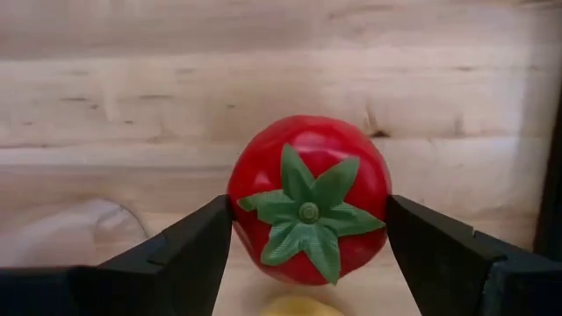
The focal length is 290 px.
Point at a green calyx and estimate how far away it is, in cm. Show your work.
Position in the image: (311, 218)
Opposite edges: (267, 264), (358, 158)
Size in the image = √((358 - 267)² + (264 - 158)²) = 140 px
True size ≈ 4.7 cm
Depth = focal length · true size / size in the image = 290 · 4.7 / 140 = 9.7 cm
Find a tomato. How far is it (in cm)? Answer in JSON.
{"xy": [309, 183], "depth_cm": 9.5}
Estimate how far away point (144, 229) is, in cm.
16.5
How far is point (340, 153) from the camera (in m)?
0.095
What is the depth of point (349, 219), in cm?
9.7
